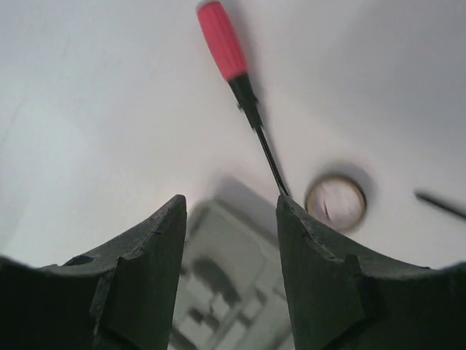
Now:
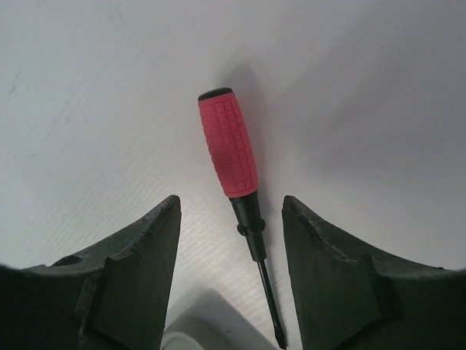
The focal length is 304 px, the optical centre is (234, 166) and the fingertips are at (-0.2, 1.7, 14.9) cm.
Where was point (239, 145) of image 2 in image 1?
[229, 39]
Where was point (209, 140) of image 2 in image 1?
[207, 40]
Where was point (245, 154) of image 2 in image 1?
[234, 46]
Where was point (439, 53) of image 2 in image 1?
out of view
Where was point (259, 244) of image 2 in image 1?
[255, 113]
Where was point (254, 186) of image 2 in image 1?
[244, 69]
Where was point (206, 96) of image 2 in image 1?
[201, 6]
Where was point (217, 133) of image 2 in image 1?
[212, 32]
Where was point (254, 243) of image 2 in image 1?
[251, 114]
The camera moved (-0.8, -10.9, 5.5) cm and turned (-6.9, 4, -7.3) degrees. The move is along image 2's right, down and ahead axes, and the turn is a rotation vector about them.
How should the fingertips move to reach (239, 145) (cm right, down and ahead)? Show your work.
Match in image 1: (229, 39)
Lens distortion: small
Without the rotation = (229, 39) rotated by (6.9, -4, 7.3) degrees = (226, -8)
Parallax in y = -8 - 145 = -153 px
Pixels from centre = -8 - 166 = -174 px
Depth = (focal length × move down - pixels from centre × move ahead) / parallax = (304 × (-10.9) - (-174) × 5.5) / (-153) = (-3313.6 - (-957)) / (-153) = -2356.6 / (-153) = 15.4 cm
Right of the camera = (x - centre x) × depth / focal length = (239 - 234) × 15.4 / 304 = 0.3 cm
Down from the camera = (y - centre y) × depth / focal length = (145 - 166) × 15.4 / 304 = -1.1 cm
From the fingertips = (right, down, depth) - fingertips = (0.3, -1.1, 15.4) - (-0.2, 1.7, 14.9) = (0.5, -2.8, 0.5) cm
Would the fingertips close on that exact spot? no
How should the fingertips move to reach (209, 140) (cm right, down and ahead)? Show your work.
Match in image 1: (207, 40)
Lens distortion: small
Without the rotation = (207, 40) rotated by (6.9, -4, 7.3) degrees = (203, -10)
Parallax in y = -10 - 140 = -150 px
Pixels from centre = -10 - 166 = -176 px
Depth = (focal length × move down - pixels from centre × move ahead) / parallax = (304 × (-10.9) - (-176) × 5.5) / (-150) = (-3313.6 - (-968)) / (-150) = -2345.6 / (-150) = 15.6 cm
Right of the camera = (x - centre x) × depth / focal length = (209 - 234) × 15.6 / 304 = -1.3 cm
Down from the camera = (y - centre y) × depth / focal length = (140 - 166) × 15.6 / 304 = -1.3 cm
From the fingertips = (right, down, depth) - fingertips = (-1.3, -1.3, 15.6) - (-0.2, 1.7, 14.9) = (-1.1, -3.0, 0.7) cm
Would the fingertips close on that exact spot? no
